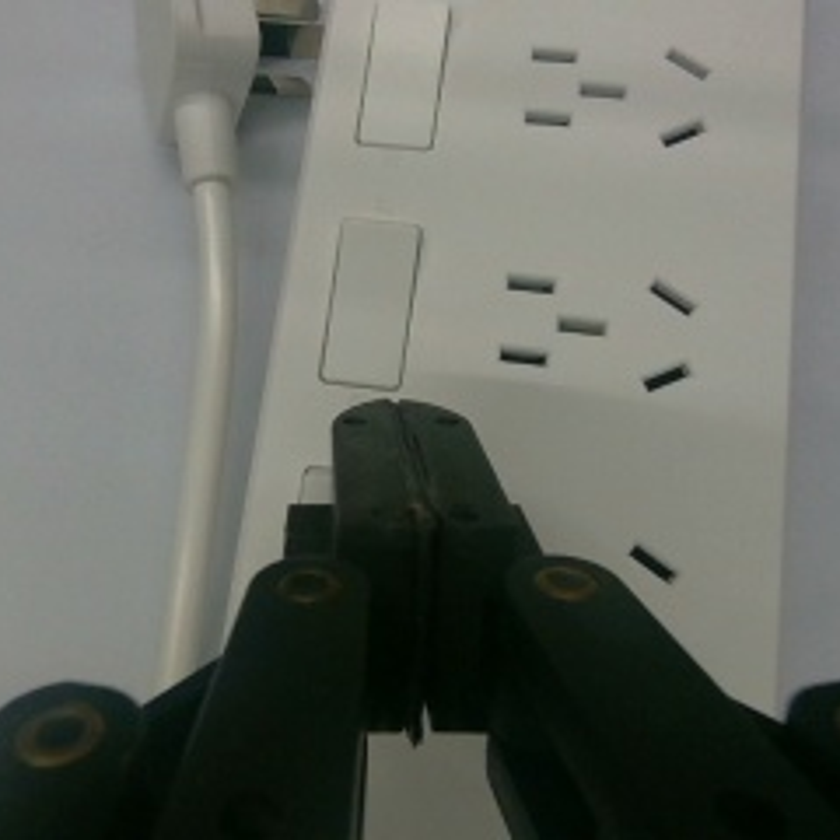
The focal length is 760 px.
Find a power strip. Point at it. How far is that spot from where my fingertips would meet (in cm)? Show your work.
Where the fingertips would meet: at (387, 463), depth: about 11.2 cm
Power strip: at (537, 285), depth: about 12.7 cm
Ahead = object depth - fingertip depth = 12.7 - 11.2 = 1.5 cm
Right of the fingertips: about 2.6 cm
Down from the fingertips: about -2.9 cm
Straight-line distance = sqrt(ahead^2 + right^2 + down^2) = sqrt(1.5^2 + 2.6^2 + (-2.9)^2) = 4.2 cm
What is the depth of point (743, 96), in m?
0.130
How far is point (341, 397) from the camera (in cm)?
12.6
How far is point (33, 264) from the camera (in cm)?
16.3
